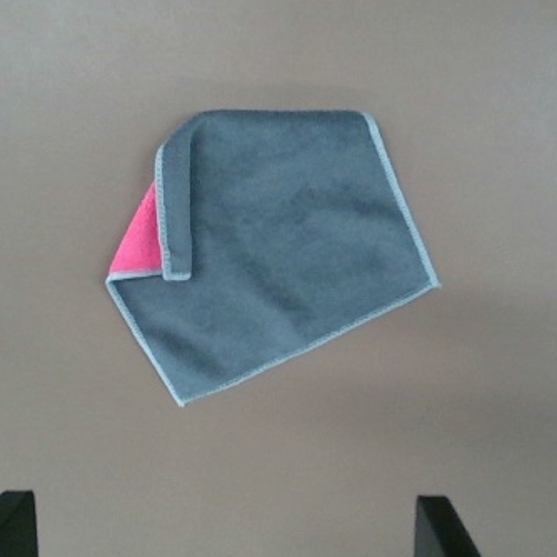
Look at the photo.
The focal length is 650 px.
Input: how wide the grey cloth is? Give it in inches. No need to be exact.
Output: 9 inches.
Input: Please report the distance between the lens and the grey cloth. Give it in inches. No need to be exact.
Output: 20 inches.
